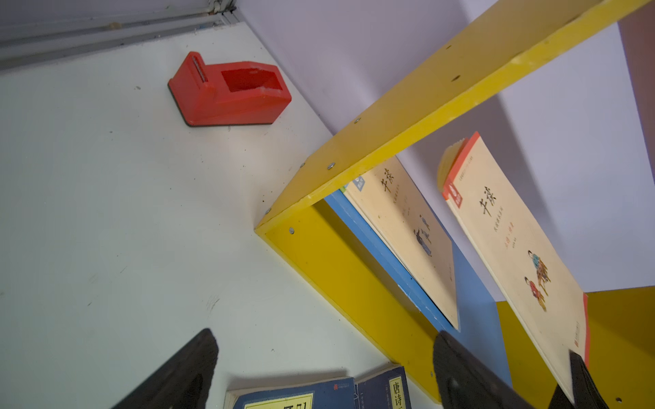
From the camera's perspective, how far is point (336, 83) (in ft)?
1.67

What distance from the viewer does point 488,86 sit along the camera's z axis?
14.0cm

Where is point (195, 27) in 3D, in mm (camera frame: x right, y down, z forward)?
(-221, -290, 390)

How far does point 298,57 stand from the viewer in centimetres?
49.9

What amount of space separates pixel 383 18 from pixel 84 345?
570mm

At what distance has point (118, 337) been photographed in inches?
7.71

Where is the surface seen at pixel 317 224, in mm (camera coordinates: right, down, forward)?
(-13, 26, 399)

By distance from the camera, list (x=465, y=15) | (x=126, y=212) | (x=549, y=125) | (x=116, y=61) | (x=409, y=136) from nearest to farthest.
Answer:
(x=409, y=136) < (x=126, y=212) < (x=116, y=61) < (x=465, y=15) < (x=549, y=125)

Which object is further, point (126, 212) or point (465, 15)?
point (465, 15)

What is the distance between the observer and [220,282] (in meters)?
0.27

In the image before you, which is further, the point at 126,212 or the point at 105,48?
the point at 105,48

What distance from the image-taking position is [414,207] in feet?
1.14

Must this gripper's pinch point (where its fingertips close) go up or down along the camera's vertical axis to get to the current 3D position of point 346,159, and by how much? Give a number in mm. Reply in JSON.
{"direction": "up", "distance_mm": 98}

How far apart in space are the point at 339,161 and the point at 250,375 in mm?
244

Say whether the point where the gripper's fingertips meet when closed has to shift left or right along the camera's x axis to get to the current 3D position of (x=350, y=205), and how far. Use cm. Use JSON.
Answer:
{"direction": "right", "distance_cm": 2.7}

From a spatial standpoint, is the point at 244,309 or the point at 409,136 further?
the point at 244,309

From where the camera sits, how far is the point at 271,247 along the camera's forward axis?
12.93 inches

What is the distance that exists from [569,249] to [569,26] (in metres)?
0.70

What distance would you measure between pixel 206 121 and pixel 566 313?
0.50 m

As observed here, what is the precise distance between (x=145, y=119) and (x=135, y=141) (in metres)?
0.03

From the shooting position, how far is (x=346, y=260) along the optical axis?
1.379 ft

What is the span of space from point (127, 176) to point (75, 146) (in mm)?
45

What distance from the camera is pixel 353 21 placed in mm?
432

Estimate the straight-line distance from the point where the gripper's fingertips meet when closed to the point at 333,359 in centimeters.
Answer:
29.3

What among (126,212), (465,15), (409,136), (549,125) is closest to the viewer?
(409,136)

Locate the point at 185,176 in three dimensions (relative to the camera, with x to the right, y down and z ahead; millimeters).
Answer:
(-171, -38, 279)

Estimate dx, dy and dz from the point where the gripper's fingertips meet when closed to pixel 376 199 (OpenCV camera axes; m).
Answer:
(0.061, -0.061, 0.179)
